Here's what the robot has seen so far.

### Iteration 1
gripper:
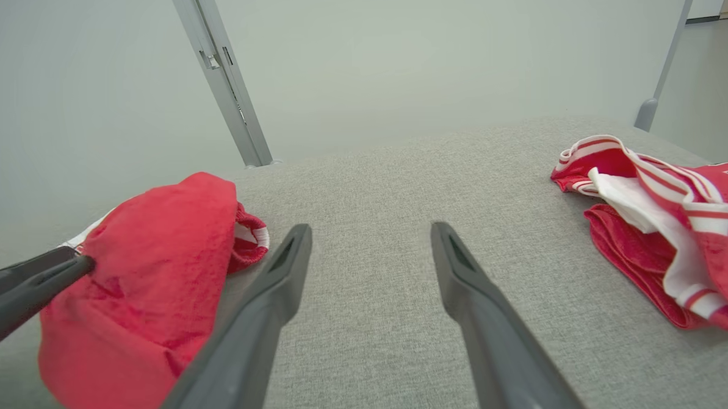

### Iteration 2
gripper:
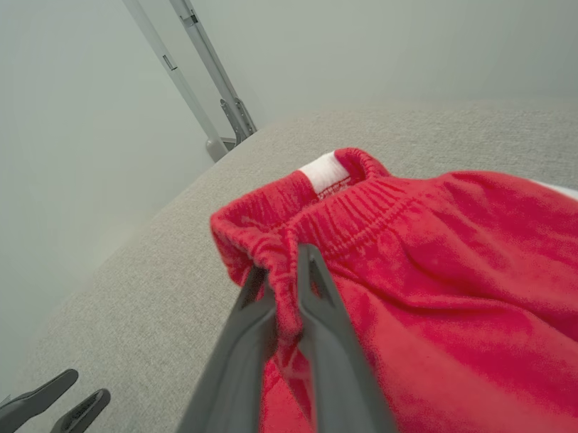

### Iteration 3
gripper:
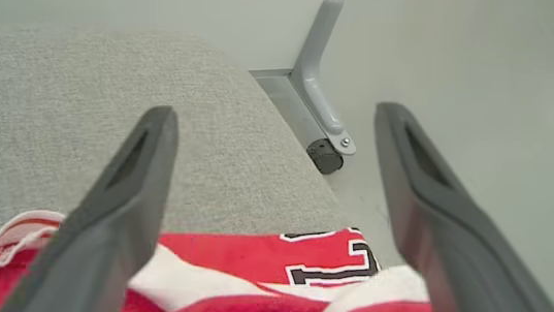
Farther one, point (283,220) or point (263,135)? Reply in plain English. Of the two, point (283,220) and point (263,135), the farther is point (263,135).
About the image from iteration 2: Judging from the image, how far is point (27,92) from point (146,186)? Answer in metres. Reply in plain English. A straight line from point (27,92) to point (146,186) would be 0.288 m long.
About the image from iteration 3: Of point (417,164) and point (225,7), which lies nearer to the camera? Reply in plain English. Depth-wise, of point (417,164) and point (225,7), the nearer is point (417,164).
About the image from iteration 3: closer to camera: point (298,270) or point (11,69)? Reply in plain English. Of point (11,69) and point (298,270), the one nearer the lens is point (298,270).
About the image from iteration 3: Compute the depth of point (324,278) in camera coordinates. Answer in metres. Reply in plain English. Point (324,278) lies at roughly 0.266 m from the camera.
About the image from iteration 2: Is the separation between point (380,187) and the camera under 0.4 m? yes
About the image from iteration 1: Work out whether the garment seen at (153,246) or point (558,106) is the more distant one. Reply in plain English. Of the garment seen at (153,246) and point (558,106), the more remote from the camera is point (558,106).
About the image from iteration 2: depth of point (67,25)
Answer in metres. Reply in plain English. From the lens, point (67,25) is about 0.638 m away.
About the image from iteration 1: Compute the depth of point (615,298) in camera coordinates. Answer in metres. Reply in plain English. Point (615,298) lies at roughly 0.187 m from the camera.
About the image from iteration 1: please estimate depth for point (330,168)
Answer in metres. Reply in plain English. Point (330,168) is at a depth of 0.388 m.
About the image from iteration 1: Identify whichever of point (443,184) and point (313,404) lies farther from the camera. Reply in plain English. Of point (443,184) and point (313,404), the more distant from the viewpoint is point (443,184).
